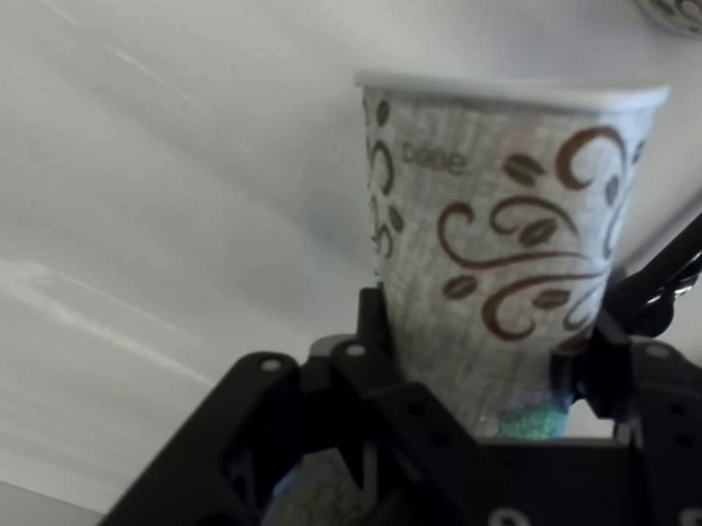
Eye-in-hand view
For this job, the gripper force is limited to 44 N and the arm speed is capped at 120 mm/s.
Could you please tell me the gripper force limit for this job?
The gripper force limit is 44 N.

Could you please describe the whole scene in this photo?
A black jointed gripper is around a pale paper cup decorated with brown swirls and bean shapes. Behind it is a plain white surface, with part of a similarly patterned item at the top right corner. A shiny black object is partly visible at the right edge.

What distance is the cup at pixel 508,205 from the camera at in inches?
4.5 inches

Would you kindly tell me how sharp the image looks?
Somewhat soft and blurry.

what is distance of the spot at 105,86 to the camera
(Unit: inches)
7.7 inches

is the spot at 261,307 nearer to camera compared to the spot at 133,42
no

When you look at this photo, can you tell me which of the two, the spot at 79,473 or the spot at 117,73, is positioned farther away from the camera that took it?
the spot at 79,473

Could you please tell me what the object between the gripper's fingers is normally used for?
It is normally used for holding a drink.

